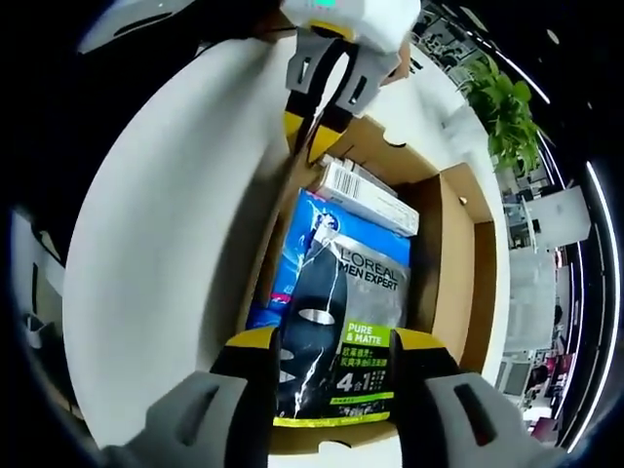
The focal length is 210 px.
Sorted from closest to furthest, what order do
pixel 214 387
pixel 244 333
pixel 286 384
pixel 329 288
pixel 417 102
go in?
1. pixel 214 387
2. pixel 244 333
3. pixel 286 384
4. pixel 329 288
5. pixel 417 102

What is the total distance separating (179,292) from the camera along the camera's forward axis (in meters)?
0.148

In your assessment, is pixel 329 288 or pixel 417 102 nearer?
pixel 329 288

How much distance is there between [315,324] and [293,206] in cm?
9.2

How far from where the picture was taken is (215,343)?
152 mm

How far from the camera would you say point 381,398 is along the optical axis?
0.469 ft

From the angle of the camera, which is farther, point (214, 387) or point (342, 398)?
point (342, 398)

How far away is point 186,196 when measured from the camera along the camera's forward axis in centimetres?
16.7

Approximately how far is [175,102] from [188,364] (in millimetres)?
305

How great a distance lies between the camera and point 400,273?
194 millimetres

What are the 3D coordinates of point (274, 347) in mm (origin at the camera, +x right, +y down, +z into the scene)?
(-25, 53, 87)

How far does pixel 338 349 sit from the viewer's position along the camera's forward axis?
5.50 inches

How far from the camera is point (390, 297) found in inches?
7.00

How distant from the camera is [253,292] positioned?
0.147 meters

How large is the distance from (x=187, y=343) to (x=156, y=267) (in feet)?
0.249

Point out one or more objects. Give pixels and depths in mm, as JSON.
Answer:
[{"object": "blue-and-black soft pack", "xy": [336, 322], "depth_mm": 146}, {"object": "brown cardboard shoe box", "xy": [458, 263], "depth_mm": 216}]

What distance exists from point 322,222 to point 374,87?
0.405 feet

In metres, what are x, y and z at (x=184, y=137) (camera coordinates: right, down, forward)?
(-0.161, -0.114, 0.172)
